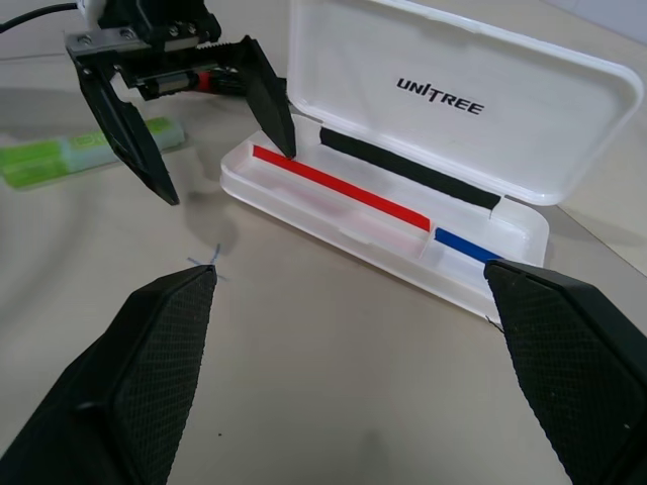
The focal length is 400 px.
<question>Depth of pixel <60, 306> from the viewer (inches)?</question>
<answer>7.5</answer>
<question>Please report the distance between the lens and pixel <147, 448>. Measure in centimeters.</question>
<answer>6.4</answer>
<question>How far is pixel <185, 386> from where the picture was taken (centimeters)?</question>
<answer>8.1</answer>
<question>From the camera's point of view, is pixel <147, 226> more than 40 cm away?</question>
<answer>no</answer>
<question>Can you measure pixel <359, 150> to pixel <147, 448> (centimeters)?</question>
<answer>24.4</answer>
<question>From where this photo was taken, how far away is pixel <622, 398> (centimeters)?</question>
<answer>5.8</answer>
